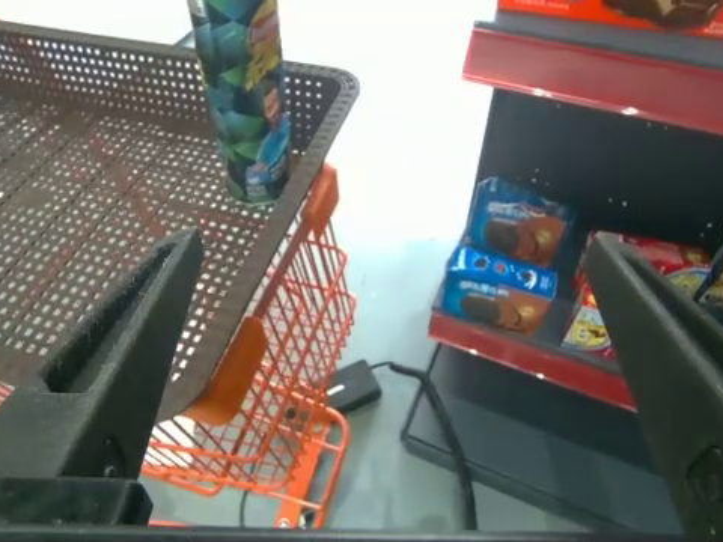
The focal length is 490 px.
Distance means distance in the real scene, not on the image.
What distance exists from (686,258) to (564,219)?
0.513 ft

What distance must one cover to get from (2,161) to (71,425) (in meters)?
0.549

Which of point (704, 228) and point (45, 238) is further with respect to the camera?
point (704, 228)

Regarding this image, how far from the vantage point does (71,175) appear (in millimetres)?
489

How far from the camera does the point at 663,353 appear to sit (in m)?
0.099

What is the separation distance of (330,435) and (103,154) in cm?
71.9

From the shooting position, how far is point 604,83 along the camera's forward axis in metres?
0.377

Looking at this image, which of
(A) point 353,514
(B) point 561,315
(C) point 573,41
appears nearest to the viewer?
(C) point 573,41

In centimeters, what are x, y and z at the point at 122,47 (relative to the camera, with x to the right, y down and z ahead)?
(-23.9, -22.4, 50.0)

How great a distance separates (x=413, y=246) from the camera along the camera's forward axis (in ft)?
4.528

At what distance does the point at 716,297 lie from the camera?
0.689m

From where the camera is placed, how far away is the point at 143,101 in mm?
523

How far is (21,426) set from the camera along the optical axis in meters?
0.074

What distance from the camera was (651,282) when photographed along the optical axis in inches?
4.33

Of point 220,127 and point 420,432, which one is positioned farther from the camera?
point 420,432

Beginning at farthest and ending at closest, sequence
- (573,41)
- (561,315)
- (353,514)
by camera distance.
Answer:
(353,514)
(561,315)
(573,41)

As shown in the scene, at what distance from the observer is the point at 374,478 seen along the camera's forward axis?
3.295 ft

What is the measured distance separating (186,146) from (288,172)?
0.136 m

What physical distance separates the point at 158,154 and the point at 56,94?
0.164 metres

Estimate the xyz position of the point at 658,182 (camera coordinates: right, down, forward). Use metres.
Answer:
(0.401, -0.119, 0.681)

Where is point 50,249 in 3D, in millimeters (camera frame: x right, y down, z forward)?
(-269, -19, 431)

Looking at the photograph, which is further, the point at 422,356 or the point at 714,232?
the point at 422,356

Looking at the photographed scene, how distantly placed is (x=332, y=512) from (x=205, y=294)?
2.387 feet
